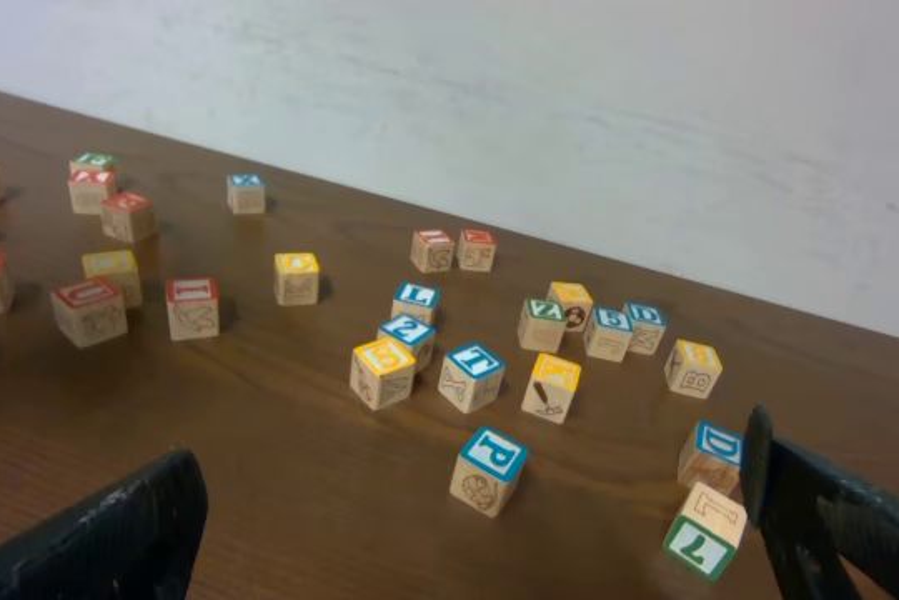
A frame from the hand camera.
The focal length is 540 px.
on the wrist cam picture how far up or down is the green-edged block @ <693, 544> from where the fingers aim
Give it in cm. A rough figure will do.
17cm down
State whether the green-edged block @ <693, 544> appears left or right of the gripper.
right
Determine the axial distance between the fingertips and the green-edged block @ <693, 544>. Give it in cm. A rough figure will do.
13cm
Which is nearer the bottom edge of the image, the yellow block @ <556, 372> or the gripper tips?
the gripper tips
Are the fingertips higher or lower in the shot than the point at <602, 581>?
higher
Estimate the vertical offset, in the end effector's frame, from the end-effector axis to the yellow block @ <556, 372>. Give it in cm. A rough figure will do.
12cm down
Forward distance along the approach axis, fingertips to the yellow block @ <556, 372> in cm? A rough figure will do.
24cm
